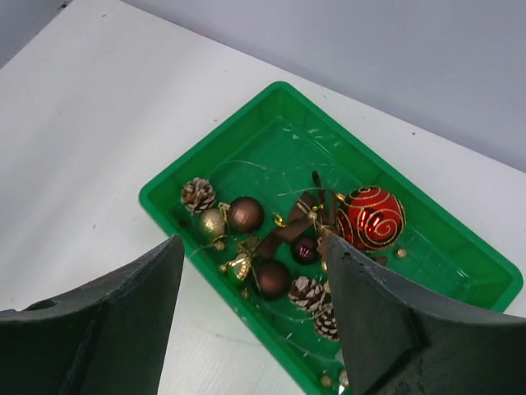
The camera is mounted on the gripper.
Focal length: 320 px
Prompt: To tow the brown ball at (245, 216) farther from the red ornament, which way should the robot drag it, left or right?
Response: left

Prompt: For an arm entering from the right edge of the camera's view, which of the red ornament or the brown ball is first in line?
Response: the red ornament

